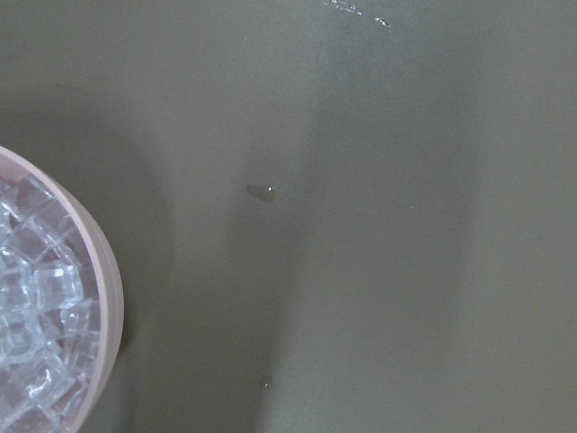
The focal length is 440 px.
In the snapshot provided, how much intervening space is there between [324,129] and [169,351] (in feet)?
0.640

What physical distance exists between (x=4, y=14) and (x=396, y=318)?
375mm

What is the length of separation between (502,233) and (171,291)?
240 mm

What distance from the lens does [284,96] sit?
0.324 metres

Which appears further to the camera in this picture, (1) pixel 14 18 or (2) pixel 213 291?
(1) pixel 14 18

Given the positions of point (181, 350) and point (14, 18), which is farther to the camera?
point (14, 18)

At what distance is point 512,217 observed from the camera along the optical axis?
312 mm

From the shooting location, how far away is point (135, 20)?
33.2 centimetres

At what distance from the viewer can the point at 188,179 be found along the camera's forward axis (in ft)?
1.054

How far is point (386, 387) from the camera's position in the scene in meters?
0.305

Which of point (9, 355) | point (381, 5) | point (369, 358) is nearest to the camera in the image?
point (9, 355)

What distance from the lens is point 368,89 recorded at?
12.71 inches

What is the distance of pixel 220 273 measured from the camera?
31.5 cm

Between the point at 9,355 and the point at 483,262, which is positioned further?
the point at 483,262

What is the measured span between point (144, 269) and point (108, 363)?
0.091 m

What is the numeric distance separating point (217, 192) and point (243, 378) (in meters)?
0.133

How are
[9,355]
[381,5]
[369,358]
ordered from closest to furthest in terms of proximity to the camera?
[9,355], [369,358], [381,5]

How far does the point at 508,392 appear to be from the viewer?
0.993 ft

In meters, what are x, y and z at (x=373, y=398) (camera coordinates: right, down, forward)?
(0.059, 0.126, 0.305)

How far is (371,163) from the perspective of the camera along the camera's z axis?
0.318m

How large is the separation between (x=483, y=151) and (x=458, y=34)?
0.089 meters

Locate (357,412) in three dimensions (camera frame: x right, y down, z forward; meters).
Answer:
(0.048, 0.136, 0.305)

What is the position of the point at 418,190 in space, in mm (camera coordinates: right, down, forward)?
(93, -18, 316)
